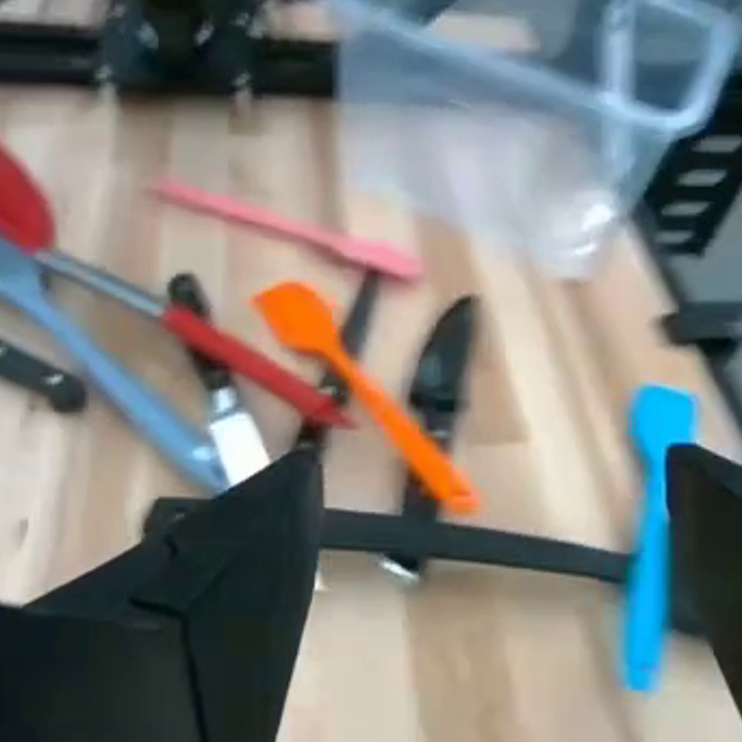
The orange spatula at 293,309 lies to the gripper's left.
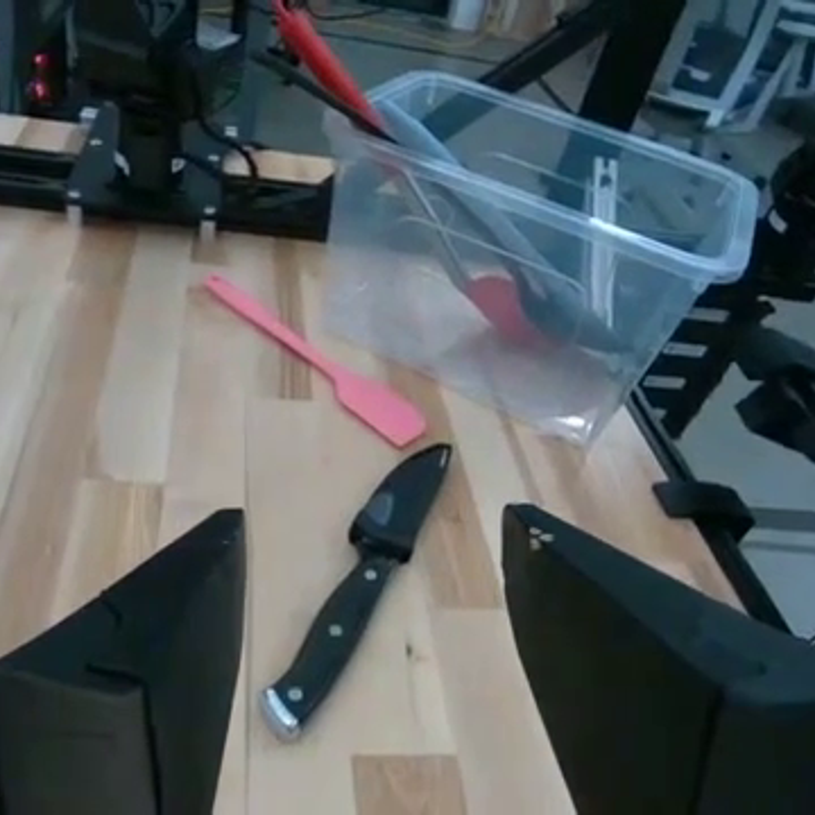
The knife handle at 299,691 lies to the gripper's left.
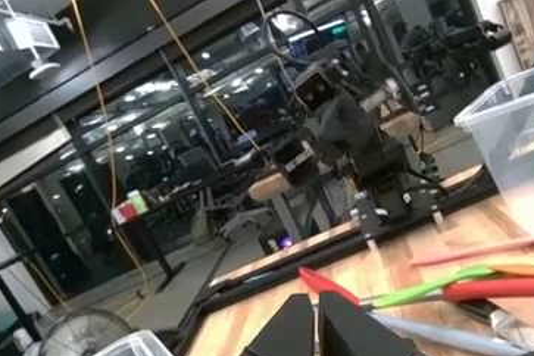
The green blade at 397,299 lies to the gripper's right.
